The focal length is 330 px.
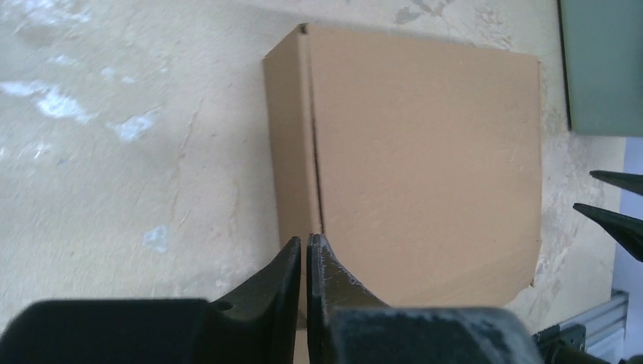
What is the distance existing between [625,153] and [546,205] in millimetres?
290

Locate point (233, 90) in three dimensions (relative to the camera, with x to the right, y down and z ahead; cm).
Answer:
(-6.4, -6.5, 22.4)

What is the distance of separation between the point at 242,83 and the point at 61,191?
125mm

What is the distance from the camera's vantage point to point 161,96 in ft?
0.661

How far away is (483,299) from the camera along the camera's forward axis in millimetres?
290

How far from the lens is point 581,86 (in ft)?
1.446

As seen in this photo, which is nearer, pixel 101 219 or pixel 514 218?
pixel 101 219

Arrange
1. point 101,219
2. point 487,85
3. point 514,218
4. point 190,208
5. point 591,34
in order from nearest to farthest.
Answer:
point 101,219, point 190,208, point 487,85, point 514,218, point 591,34

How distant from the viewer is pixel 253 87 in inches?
9.08

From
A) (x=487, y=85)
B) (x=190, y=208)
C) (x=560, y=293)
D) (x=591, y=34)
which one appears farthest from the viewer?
(x=560, y=293)

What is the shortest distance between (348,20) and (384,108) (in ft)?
0.337

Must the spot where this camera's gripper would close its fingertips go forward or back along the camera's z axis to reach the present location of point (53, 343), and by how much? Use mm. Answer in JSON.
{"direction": "back", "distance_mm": 117}

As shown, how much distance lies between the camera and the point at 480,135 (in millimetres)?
268

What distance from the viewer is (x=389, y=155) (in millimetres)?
218

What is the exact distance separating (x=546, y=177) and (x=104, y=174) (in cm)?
51.4

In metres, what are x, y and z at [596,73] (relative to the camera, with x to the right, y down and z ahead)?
(0.351, -0.145, 0.419)

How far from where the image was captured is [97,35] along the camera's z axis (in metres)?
0.182

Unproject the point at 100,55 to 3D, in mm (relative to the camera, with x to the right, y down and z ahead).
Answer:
(-129, -74, 184)

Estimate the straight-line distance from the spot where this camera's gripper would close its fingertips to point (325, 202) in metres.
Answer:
0.050

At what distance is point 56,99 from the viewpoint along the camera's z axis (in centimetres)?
17.5

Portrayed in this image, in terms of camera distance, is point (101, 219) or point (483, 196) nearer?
point (101, 219)

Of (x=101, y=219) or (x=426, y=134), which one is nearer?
(x=101, y=219)

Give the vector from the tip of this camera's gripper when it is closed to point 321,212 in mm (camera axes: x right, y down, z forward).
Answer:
(5, -8, 48)

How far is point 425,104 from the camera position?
23.3 centimetres

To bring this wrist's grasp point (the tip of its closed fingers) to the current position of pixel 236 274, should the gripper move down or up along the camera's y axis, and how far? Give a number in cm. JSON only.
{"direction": "down", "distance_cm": 4.0}

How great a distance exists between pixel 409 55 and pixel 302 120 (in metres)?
0.093

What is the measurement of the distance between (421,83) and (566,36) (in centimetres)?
35.5
